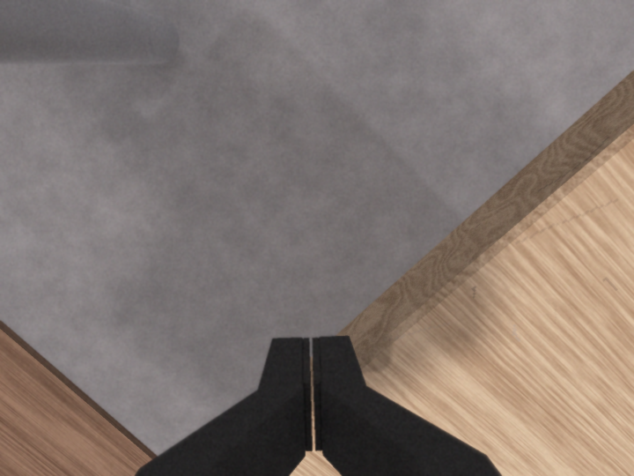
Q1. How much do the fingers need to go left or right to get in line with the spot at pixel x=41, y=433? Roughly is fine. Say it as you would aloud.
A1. Left by eighty-three millimetres.

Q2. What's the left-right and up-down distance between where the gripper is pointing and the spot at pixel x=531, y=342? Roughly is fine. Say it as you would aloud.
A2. Right by sixty-four millimetres; up by two millimetres.

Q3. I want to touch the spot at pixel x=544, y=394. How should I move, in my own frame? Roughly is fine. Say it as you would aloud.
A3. Right by seventy-one millimetres; down by sixteen millimetres; forward by eight millimetres.

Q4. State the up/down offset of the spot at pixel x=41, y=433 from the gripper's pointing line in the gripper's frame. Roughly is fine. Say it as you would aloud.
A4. Down by twenty-nine millimetres.

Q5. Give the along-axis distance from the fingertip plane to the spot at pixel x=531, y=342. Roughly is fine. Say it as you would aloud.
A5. Eight millimetres.

